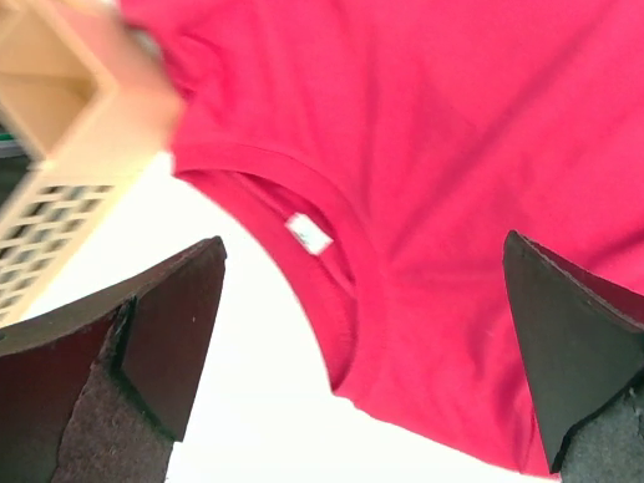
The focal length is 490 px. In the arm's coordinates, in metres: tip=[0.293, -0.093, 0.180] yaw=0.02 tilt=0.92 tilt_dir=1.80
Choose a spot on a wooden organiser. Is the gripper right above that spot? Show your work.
Wooden organiser: pixel (74, 97)
Going straight down, the gripper lands at: (432, 218)
Offset right in the picture ≈ -0.257 m
Offset up in the picture ≈ 0.086 m
Picture right, in the arm's axes = (cos(yaw), sin(yaw)) = (cos(0.02), sin(0.02)) = (1.000, 0.020)
Picture up, in the arm's axes = (-sin(yaw), cos(yaw)) = (-0.020, 1.000)
Move = offset right · picture right + offset up · picture up = -0.257 · (1.000, 0.020) + 0.086 · (-0.020, 1.000) = (-0.259, 0.081) m
Goal = tip + move = (0.293, -0.093) + (-0.259, 0.081) = (0.034, -0.012) m
Distance to move = √((-0.259)² + 0.081²) = 0.271 m
Lined up (within 0.02 m)? 0.271 ≥ 0.02, so no
